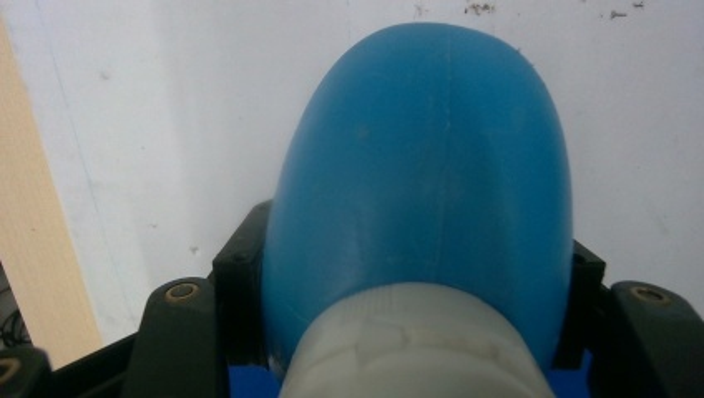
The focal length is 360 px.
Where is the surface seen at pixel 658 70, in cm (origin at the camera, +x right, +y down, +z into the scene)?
(16.6, -7.0, 19.4)

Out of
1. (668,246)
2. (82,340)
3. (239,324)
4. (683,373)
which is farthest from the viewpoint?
(82,340)

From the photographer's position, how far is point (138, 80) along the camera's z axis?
19.0 centimetres

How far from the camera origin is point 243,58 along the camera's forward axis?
0.185 m

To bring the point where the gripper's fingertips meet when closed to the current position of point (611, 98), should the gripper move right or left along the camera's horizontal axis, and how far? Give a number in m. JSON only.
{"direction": "right", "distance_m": 0.135}

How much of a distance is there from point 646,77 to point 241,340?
0.786ft

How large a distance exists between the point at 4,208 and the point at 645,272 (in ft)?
1.345

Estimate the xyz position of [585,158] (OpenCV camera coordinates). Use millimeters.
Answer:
(136, -24, 209)

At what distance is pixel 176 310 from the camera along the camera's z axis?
0.067m

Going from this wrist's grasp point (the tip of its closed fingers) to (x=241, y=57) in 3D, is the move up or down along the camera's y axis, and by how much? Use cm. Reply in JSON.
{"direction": "up", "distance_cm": 8.1}

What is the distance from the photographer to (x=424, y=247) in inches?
2.66

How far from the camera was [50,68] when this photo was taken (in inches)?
7.49

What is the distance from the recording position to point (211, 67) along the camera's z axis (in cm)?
18.7

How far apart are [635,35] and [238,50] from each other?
8.20 inches

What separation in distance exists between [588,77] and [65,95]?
0.286 m

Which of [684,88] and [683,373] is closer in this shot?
[683,373]

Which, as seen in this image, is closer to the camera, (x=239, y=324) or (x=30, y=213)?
(x=239, y=324)

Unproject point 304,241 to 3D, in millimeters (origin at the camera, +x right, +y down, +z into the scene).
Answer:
(-10, 8, 72)

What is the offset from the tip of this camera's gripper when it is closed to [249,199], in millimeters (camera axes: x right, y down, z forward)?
(-69, -7, 95)

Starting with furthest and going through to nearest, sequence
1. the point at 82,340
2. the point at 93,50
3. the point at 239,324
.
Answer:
the point at 82,340 > the point at 93,50 > the point at 239,324

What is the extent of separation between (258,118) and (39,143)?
13.9 centimetres

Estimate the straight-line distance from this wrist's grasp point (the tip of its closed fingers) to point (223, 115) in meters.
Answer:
0.125

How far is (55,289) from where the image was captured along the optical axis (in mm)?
246

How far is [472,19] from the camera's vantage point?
0.594 feet

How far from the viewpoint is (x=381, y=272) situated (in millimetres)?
66

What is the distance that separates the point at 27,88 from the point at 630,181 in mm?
346
